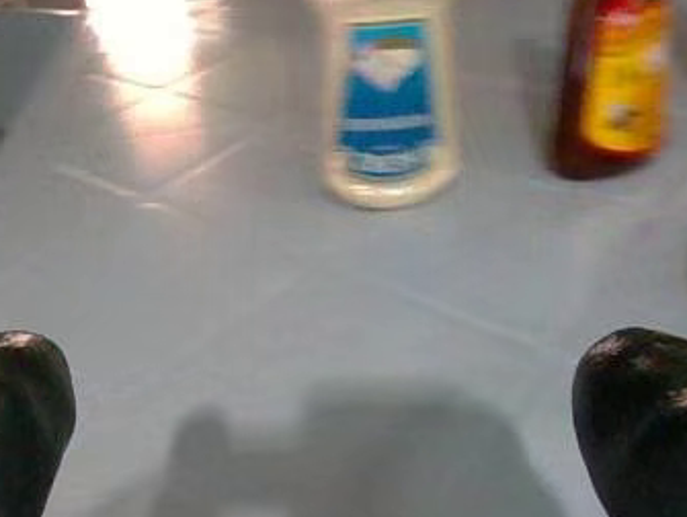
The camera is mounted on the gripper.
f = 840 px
From the camera's point of view, is the mayonnaise bottle more than 20 cm away? Yes
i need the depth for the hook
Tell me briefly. I don't see any hook in this image.
